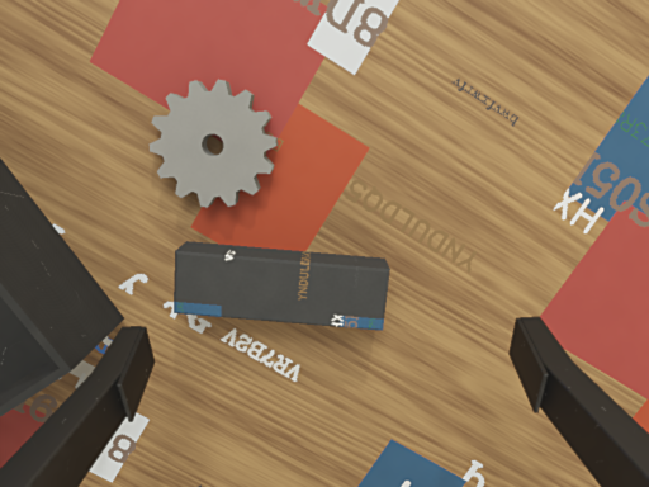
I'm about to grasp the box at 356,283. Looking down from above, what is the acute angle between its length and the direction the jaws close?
7°
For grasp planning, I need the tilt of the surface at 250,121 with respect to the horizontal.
0°
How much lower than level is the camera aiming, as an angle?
78°
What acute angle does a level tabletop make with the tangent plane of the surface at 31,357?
0°
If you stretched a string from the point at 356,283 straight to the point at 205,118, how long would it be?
7 centimeters
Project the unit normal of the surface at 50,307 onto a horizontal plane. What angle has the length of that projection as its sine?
90°
